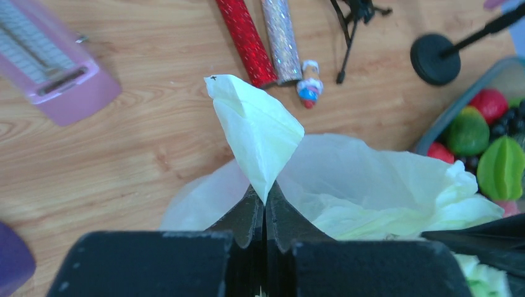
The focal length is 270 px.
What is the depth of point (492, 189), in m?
0.412
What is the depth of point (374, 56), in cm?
49.5
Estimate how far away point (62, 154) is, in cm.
34.6
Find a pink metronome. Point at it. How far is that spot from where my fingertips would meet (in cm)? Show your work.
Where the fingertips would meet: pixel (264, 182), depth ≈ 14.9 cm
Pink metronome: pixel (49, 66), depth ≈ 27.6 cm
Forward = object depth - fingertip depth = 27.6 - 14.9 = 12.7 cm
Right of the fingertips ≈ -22.6 cm
Down from the fingertips ≈ -10.6 cm
Total distance = √(forward² + right² + down²) = √(12.7² + (-22.6)² + (-10.6)²) = 28.0 cm
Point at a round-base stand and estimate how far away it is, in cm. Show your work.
Position in the image: (436, 69)
Edges: (421, 36), (449, 82)
Size in the image = √((449 - 421)² + (82 - 36)²) = 54 px
Real size ≈ 10.4 cm
Depth = focal length · real size / size in the image = 270 · 10.4 / 54 = 52.0 cm
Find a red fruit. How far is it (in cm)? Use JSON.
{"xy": [489, 101], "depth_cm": 45.7}
